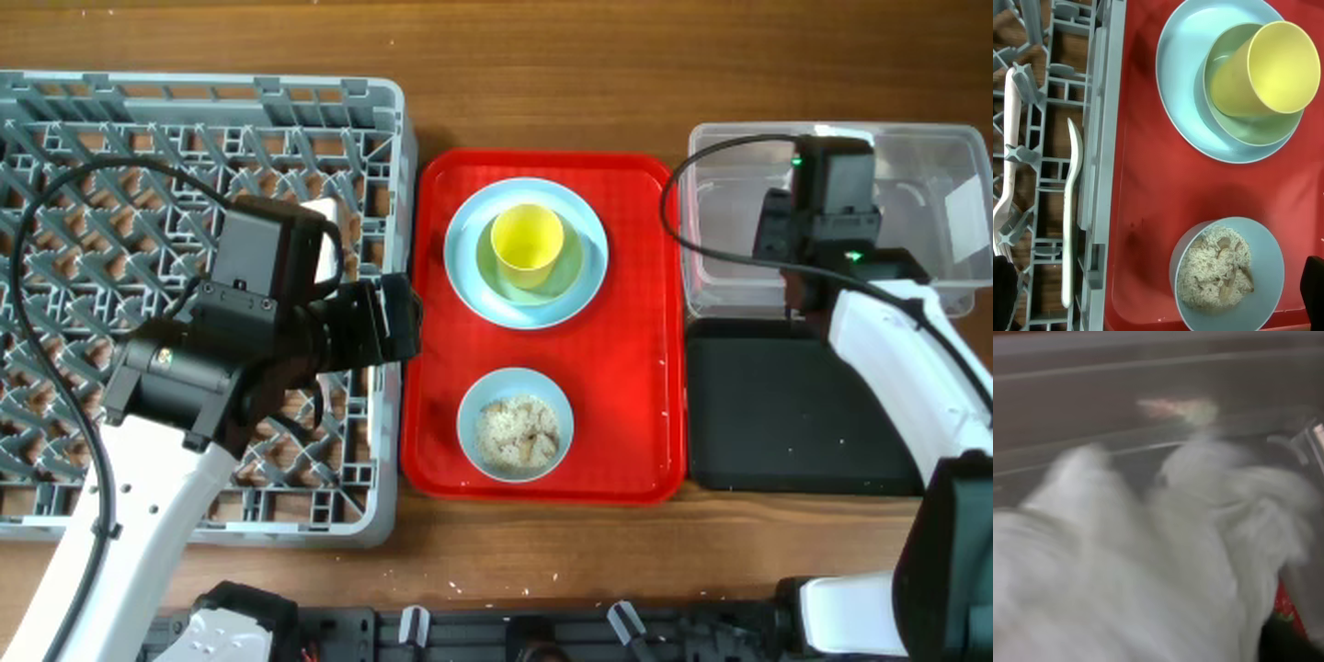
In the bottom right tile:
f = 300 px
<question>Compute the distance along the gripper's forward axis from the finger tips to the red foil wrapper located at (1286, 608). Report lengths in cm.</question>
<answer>About 8.4 centimeters.</answer>
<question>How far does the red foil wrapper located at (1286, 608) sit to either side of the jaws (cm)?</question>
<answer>Right: 9.7 centimeters.</answer>
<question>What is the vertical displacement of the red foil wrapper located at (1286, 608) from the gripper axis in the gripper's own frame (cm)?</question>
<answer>Down: 8.6 centimeters.</answer>
